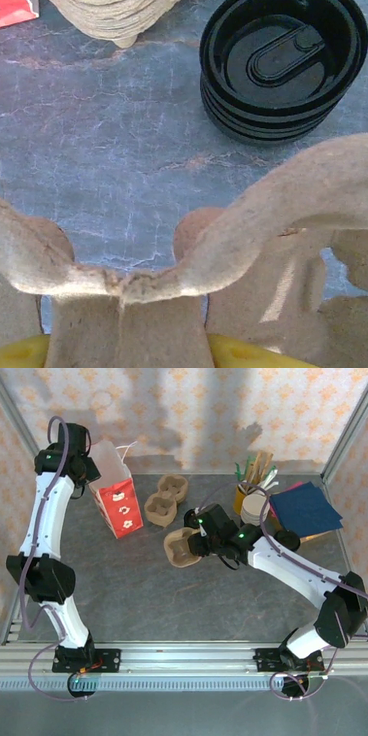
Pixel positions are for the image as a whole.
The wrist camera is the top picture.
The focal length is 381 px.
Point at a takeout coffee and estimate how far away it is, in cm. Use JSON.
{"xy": [283, 52], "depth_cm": 22.9}
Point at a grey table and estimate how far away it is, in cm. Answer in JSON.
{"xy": [59, 126], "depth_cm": 30.3}
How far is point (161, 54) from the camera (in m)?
0.30
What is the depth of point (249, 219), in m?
0.06
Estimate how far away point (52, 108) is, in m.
0.31
